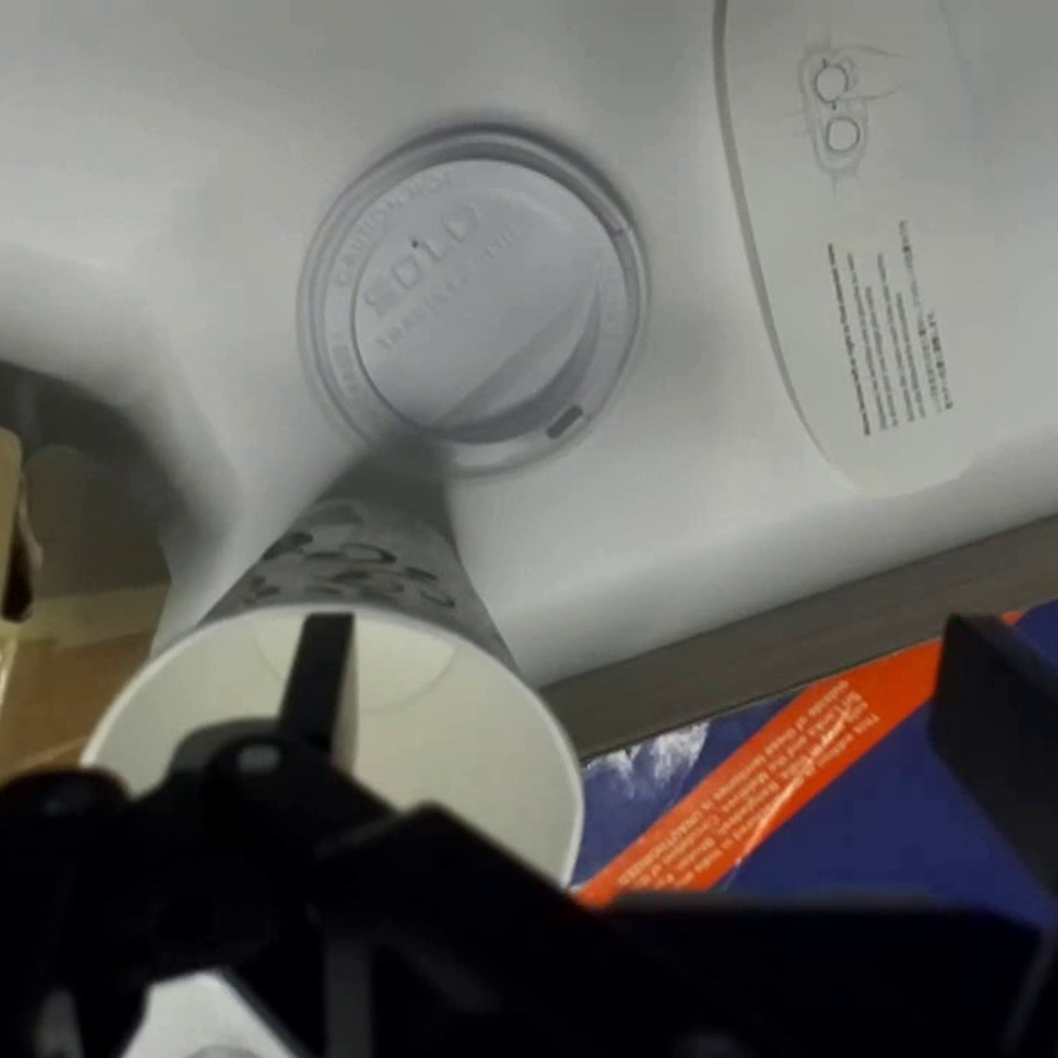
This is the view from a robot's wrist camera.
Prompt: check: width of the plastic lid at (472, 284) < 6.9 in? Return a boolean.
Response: True

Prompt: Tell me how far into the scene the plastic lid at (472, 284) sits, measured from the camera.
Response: 27.1 cm.

